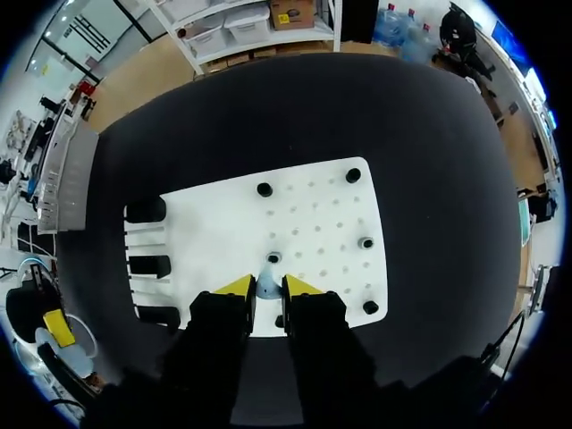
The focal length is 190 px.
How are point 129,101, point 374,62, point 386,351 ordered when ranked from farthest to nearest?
point 129,101
point 374,62
point 386,351

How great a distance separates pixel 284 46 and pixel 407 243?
5.585 ft

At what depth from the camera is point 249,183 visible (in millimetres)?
175

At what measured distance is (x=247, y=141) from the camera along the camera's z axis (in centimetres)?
19.0

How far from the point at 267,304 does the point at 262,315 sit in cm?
1.4

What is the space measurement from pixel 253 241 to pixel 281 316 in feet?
0.242

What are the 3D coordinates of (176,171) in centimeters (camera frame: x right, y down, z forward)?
(-11.7, -4.5, 20.1)

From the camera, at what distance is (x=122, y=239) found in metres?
0.204

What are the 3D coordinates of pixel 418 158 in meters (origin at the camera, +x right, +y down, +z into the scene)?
(0.157, -0.055, 0.157)

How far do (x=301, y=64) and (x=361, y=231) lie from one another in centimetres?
21.9

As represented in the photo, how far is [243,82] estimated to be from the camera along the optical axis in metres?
0.205

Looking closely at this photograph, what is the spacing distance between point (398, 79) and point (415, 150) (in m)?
0.116

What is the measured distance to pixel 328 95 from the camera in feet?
0.601

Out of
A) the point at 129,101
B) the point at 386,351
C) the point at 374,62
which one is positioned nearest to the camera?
the point at 386,351

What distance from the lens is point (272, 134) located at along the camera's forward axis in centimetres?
18.6

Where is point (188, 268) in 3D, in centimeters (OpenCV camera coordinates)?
(-8.9, 6.1, 17.3)

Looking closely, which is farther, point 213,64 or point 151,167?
point 213,64

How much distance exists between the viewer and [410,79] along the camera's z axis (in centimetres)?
17.0

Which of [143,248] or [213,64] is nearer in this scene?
[143,248]

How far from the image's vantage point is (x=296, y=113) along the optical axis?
186 millimetres

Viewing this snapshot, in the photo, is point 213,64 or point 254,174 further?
point 213,64

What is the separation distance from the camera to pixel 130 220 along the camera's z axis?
0.550ft

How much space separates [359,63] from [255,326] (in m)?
0.343
